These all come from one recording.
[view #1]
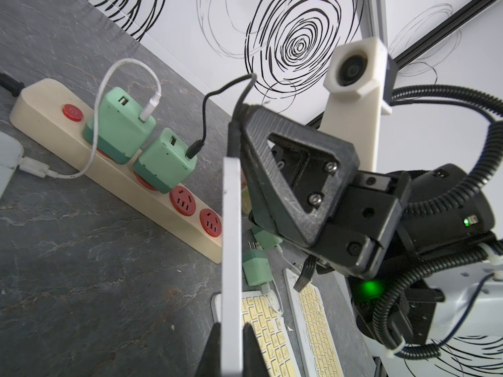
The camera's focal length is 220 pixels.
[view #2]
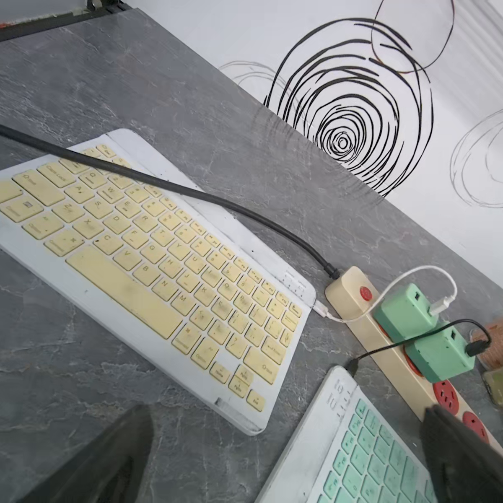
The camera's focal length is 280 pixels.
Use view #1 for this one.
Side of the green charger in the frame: left.
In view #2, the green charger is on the right.
